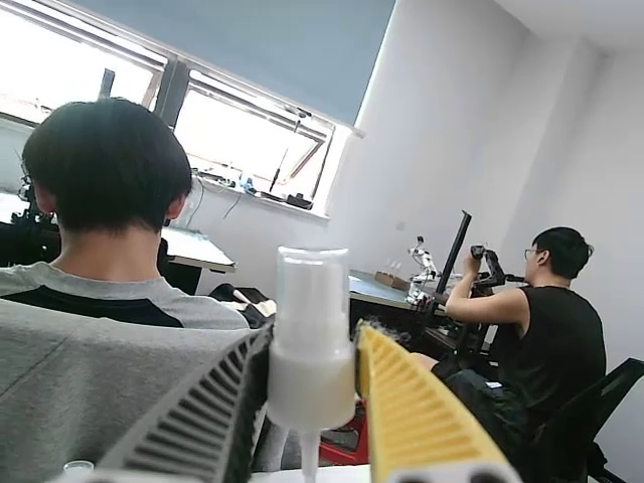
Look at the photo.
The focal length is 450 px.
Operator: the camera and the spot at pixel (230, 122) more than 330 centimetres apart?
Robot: no
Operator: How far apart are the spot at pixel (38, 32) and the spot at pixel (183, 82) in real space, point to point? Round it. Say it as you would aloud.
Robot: fifty-nine centimetres
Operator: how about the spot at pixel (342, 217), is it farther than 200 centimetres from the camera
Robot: yes
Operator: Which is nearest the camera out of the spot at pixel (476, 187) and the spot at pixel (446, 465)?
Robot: the spot at pixel (446, 465)
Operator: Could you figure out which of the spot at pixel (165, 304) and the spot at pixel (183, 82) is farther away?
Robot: the spot at pixel (183, 82)
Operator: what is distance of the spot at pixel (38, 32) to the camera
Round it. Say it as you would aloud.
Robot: one hundred eighty-five centimetres
